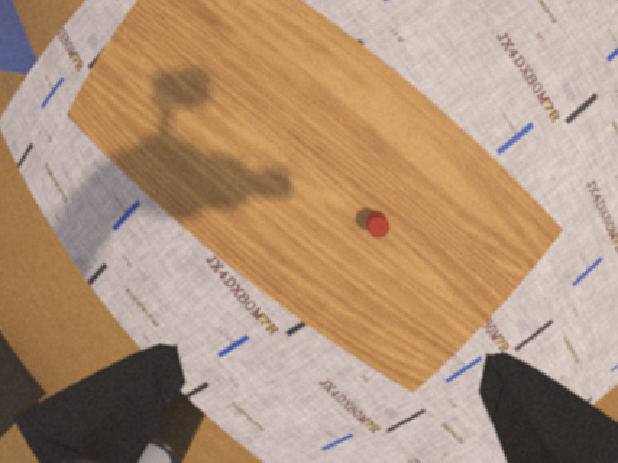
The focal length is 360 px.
end effector tip to the cylinder distance: 24.3 centimeters
L/R of the surface at (537,360) w.r.t. gripper: right
fingertip offset to the surface at (170,26): left by 20.2 centimeters, up by 21.1 centimeters and forward by 26.7 centimeters
